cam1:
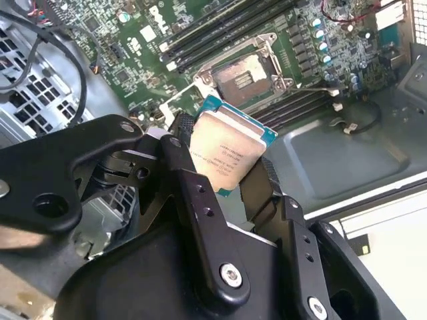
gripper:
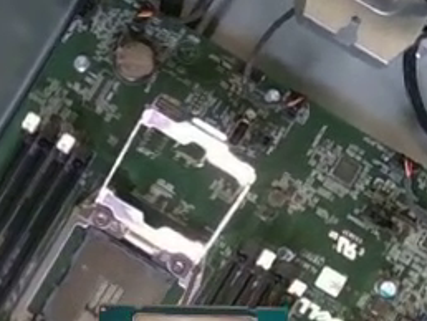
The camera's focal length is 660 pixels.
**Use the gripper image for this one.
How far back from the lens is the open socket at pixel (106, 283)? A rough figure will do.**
331 mm.

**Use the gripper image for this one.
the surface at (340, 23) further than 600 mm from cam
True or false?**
False.

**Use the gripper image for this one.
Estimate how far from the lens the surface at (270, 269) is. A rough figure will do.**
328 mm.

